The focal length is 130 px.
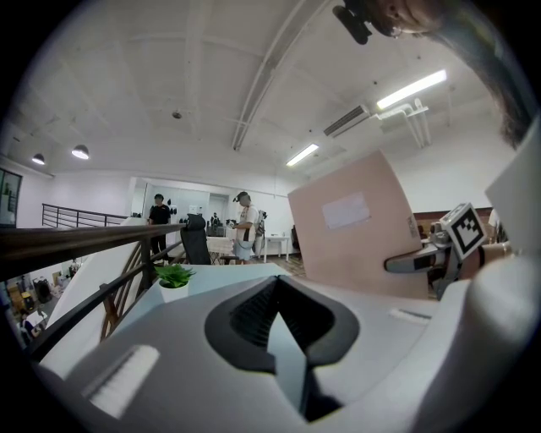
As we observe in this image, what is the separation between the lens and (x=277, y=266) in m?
0.968

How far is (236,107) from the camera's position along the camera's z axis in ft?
7.428

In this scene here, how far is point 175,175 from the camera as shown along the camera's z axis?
9.681 ft

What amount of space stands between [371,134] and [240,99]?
2660 millimetres

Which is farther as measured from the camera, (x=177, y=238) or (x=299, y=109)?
(x=177, y=238)

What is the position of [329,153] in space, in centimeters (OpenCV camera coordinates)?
(171.5, -185.1, 344.5)

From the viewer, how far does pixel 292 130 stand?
2.839 metres

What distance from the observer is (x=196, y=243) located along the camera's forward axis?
46.78 inches

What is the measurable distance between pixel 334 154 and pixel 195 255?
4152mm

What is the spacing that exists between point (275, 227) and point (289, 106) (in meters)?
3.318

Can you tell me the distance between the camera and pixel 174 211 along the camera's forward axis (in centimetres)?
429.3

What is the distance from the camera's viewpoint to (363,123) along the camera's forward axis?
160.5cm

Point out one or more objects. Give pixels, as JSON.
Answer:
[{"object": "folder", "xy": [360, 227]}]

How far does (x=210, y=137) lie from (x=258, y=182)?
6.785 ft

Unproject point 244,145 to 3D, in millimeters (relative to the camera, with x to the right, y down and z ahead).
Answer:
(-830, -2084, 3482)

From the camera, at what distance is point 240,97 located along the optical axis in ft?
6.578

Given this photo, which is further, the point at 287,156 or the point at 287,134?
the point at 287,156

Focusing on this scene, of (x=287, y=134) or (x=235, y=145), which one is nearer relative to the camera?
(x=287, y=134)
